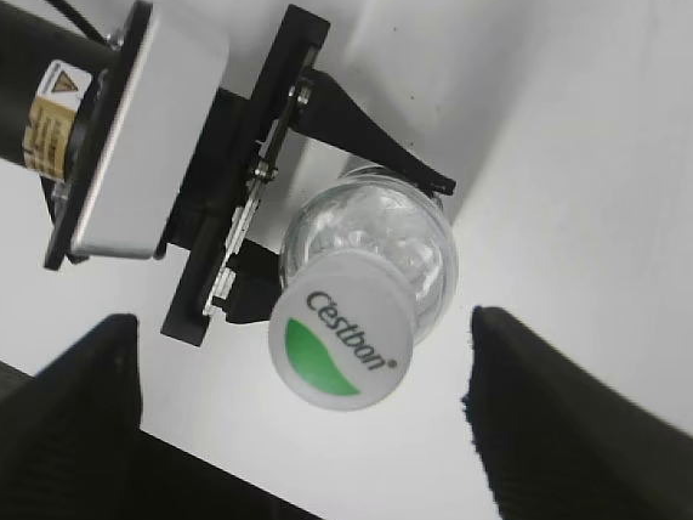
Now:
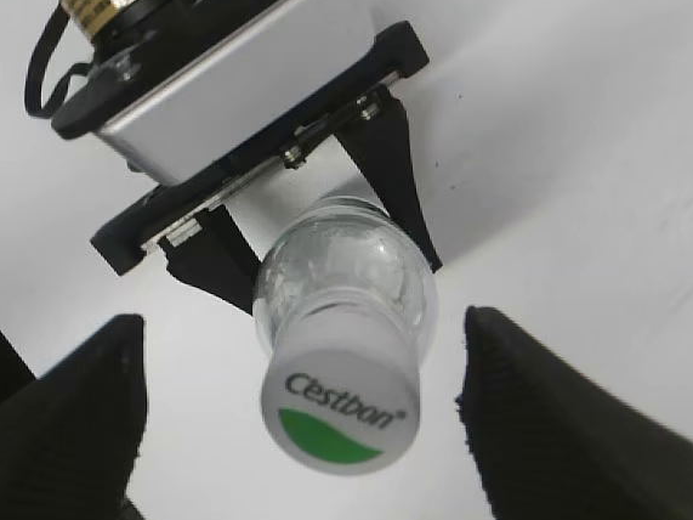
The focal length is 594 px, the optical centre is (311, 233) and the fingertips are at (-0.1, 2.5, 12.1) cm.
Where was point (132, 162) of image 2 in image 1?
[113, 256]
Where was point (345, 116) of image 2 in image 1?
[288, 112]
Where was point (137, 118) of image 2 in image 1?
[87, 223]
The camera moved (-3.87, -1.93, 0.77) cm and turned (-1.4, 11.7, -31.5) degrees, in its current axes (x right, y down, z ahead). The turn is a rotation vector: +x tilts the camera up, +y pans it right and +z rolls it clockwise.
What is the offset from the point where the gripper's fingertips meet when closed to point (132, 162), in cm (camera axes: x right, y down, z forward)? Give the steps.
Match in image 1: (113, 256)
Lens distortion: small
With the camera's turn undone = (113, 256) rotated by (1.4, -11.7, 31.5) degrees = (-4, 92)
Disparity in x = -4 - 132 = -136 px
Pixels from centre = -4 - 311 = -315 px
Depth = (focal length * move right - pixels from centre * move ahead) / disparity = (594 * (-3.87) - (-315) * 0.77) / (-136) = (-2298.78 - (-242.55)) / (-136) = -2056.23 / (-136) = 15.1 cm
Right of the camera = (x - centre x) * depth / focal length = (132 - 311) * 15.1 / 594 = -4.6 cm
Down from the camera = (y - centre y) * depth / focal length = (162 - 233) * 15.1 / 594 = -1.8 cm
Offset = (right, down, depth) - fingertips = (-4.6, -1.8, 15.1) - (-0.1, 2.5, 12.1) = (-4.5, -4.3, 3.0) cm
If I closed now, would that point be between the fingertips? no
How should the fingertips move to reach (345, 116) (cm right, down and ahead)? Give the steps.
Match in image 1: (288, 112)
Lens distortion: small
With the camera's turn undone = (288, 112) rotated by (1.4, -11.7, 31.5) degrees = (243, 68)
Disparity in x = 243 - 345 = -102 px
Pixels from centre = 243 - 311 = -68 px
Depth = (focal length * move right - pixels from centre * move ahead) / disparity = (594 * (-3.87) - (-68) * 0.77) / (-102) = (-2298.78 - (-52.36)) / (-102) = -2246.42 / (-102) = 22.0 cm
Right of the camera = (x - centre x) * depth / focal length = (345 - 311) * 22.0 / 594 = 1.3 cm
Down from the camera = (y - centre y) * depth / focal length = (116 - 233) * 22.0 / 594 = -4.3 cm
Offset = (right, down, depth) - fingertips = (1.3, -4.3, 22.0) - (-0.1, 2.5, 12.1) = (1.4, -6.8, 9.9) cm
If I closed now, would that point be between the fingertips? no
